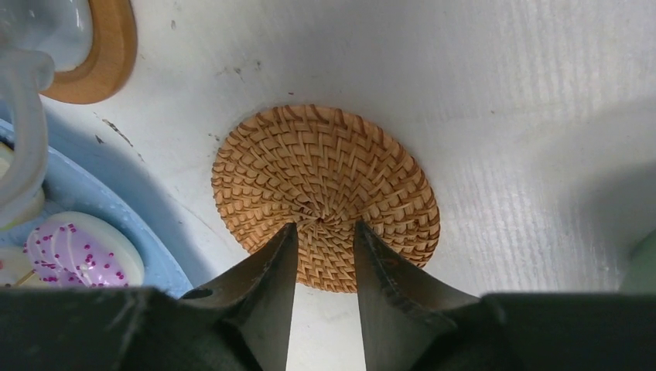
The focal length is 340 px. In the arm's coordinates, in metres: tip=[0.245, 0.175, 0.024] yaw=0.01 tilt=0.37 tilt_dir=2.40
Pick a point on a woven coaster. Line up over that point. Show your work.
Woven coaster: at (312, 169)
Going straight down, the gripper lands at: (325, 227)
Gap right in the image ≈ -0.007 m
Gap up in the image ≈ 0.027 m
Image right, in the arm's axes = (cos(yaw), sin(yaw)) = (cos(0.01), sin(0.01)) = (1.000, 0.010)
Image up, in the arm's axes = (-sin(yaw), cos(yaw)) = (-0.010, 1.000)
Move = gap right * image right + gap up * image up = -0.007 * (1.000, 0.010) + 0.027 * (-0.010, 1.000) = (-0.007, 0.027) m
Goal = tip + move = (0.245, 0.175) + (-0.007, 0.027) = (0.238, 0.202) m
Length of the move = sqrt((-0.007)^2 + 0.027^2) = 0.028 m
Lined up before moving (within 0.02 m)? 0.028 >= 0.02, so no
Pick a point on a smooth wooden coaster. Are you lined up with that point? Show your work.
Smooth wooden coaster: at (85, 85)
Going straight down, the gripper lands at: (325, 227)
Gap right in the image ≈ -0.109 m
Gap up in the image ≈ 0.054 m
Image right, in the arm's axes = (cos(yaw), sin(yaw)) = (cos(0.01), sin(0.01)) = (1.000, 0.010)
Image up, in the arm's axes = (-sin(yaw), cos(yaw)) = (-0.010, 1.000)
Move = gap right * image right + gap up * image up = -0.109 * (1.000, 0.010) + 0.054 * (-0.010, 1.000) = (-0.110, 0.053) m
Goal = tip + move = (0.245, 0.175) + (-0.110, 0.053) = (0.135, 0.228) m
Length of the move = sqrt((-0.110)^2 + 0.053^2) = 0.122 m
Lined up (within 0.02 m)? 0.122 >= 0.02, so no
